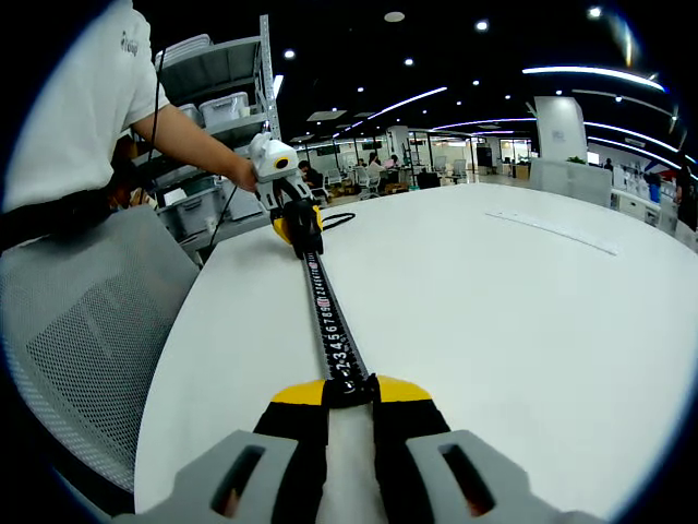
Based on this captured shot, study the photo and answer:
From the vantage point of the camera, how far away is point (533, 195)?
599 mm

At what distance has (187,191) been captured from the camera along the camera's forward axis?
1.137m

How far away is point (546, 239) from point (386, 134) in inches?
245.17

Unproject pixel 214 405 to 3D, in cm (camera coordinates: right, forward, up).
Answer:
(-9.3, 11.6, -9.1)

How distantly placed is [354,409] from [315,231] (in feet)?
0.868

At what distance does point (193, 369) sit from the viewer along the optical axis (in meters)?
0.148

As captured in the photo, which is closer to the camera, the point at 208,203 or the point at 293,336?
the point at 293,336

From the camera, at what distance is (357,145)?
17.726ft

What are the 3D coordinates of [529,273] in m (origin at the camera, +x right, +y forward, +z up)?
(0.193, 0.198, -0.003)

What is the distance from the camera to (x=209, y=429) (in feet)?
0.319

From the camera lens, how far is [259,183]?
378 millimetres

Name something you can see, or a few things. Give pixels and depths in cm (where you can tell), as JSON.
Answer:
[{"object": "case", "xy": [303, 234], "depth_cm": 33.0}, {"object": "blade", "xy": [329, 329], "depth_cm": 16.2}, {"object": "grey mesh chair", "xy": [88, 329]}]

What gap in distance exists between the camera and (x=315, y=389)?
0.306ft

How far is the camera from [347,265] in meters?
0.290

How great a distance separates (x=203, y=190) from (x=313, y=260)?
1336 mm

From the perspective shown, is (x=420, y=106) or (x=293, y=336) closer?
(x=293, y=336)

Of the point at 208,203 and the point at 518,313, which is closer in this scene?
the point at 518,313

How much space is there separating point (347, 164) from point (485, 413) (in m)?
6.080
